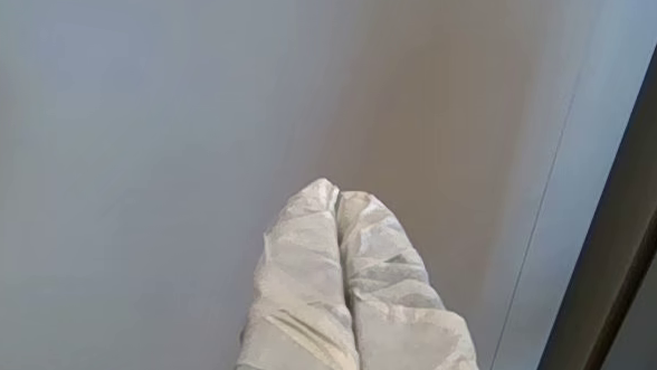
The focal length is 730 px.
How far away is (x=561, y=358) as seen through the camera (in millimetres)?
691

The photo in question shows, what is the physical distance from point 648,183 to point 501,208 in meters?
0.146

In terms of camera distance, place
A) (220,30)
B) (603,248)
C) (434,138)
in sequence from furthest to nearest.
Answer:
(603,248) → (434,138) → (220,30)

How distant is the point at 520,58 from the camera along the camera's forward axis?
0.412 metres

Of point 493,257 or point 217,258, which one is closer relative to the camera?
point 217,258

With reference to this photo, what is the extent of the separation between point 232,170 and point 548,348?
46.8 cm

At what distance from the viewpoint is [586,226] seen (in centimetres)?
57.2

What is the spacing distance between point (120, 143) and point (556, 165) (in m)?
0.309

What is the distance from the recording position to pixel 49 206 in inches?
11.64

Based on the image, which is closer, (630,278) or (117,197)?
(117,197)

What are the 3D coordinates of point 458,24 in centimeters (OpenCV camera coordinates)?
(6.2, -7.7, 37.1)

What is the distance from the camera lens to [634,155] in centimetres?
56.1

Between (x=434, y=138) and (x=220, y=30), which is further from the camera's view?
(x=434, y=138)

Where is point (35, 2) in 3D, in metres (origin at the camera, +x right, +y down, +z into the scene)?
(-0.102, -0.062, 0.250)

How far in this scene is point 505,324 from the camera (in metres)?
0.595

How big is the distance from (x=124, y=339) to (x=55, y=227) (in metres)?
0.086

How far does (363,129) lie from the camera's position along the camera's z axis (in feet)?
1.230

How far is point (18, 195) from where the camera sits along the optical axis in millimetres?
284

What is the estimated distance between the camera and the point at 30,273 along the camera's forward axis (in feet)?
1.009

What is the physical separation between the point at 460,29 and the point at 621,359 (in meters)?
0.405

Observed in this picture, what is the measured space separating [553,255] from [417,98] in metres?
0.248

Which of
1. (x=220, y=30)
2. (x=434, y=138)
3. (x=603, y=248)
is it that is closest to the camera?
(x=220, y=30)

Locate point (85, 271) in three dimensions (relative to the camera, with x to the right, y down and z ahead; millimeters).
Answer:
(-112, 39, 324)
